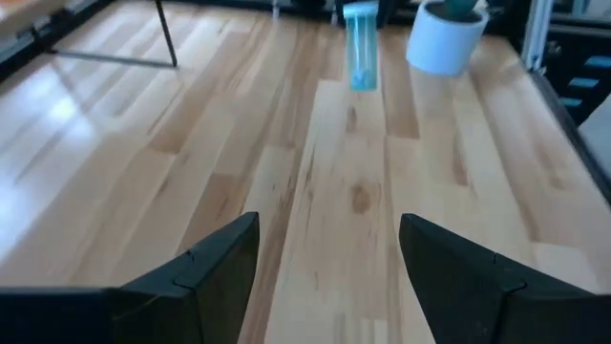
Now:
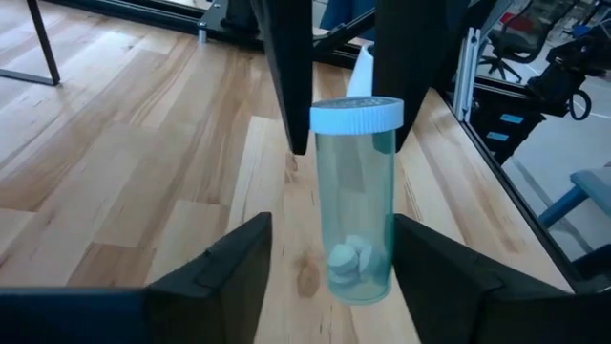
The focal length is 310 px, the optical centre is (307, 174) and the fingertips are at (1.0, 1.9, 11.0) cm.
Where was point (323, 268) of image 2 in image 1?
[373, 194]
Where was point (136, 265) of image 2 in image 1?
[240, 190]
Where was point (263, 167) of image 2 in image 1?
[329, 120]
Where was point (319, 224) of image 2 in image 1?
[373, 161]
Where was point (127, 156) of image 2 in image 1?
[228, 116]
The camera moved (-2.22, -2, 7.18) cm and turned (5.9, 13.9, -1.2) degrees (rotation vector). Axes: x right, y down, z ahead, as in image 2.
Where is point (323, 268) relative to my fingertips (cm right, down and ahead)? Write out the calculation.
In image 1: (373, 194)
Lens distortion: small
Without the rotation = (373, 194) rotated by (-5.9, -13.9, 1.2) degrees = (296, 226)
Shift in y = 226 − 268 = -42 px
Pixels from centre = 226 − 174 = 52 px
Depth = (focal length × move down − pixels from centre × move ahead) / shift = (310 × (-2) − 52 × 7.18) / (-42) = (-620 − 373.36) / (-42) = -993.36 / (-42) = 23.7 cm
Right of the camera = (x − centre x) × depth / focal length = (323 − 307) × 23.7 / 310 = 1.2 cm
Down from the camera = (y − centre y) × depth / focal length = (268 − 174) × 23.7 / 310 = 7.2 cm
Offset = (right, down, depth) − fingertips = (1.2, 7.2, 23.7) − (1.0, 1.9, 11.0) = (0.2, 5.3, 12.7) cm
Between the fingers? no
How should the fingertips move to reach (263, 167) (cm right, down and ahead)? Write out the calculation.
In image 1: (329, 120)
Lens distortion: small
Without the rotation = (329, 120) rotated by (-5.9, -13.9, 1.2) degrees = (254, 152)
Shift in y = 152 − 167 = -15 px
Pixels from centre = 152 − 174 = -22 px
Depth = (focal length × move down − pixels from centre × move ahead) / shift = (310 × (-2) − (-22) × 7.18) / (-15) = (-620 − (-157.96)) / (-15) = -462.04 / (-15) = 30.8 cm
Right of the camera = (x − centre x) × depth / focal length = (263 − 307) × 30.8 / 310 = -4.4 cm
Down from the camera = (y − centre y) × depth / focal length = (167 − 174) × 30.8 / 310 = -0.7 cm
Offset = (right, down, depth) − fingertips = (-4.4, -0.7, 30.8) − (1.0, 1.9, 11.0) = (-5.4, -2.6, 19.8) cm
Between the fingers? no
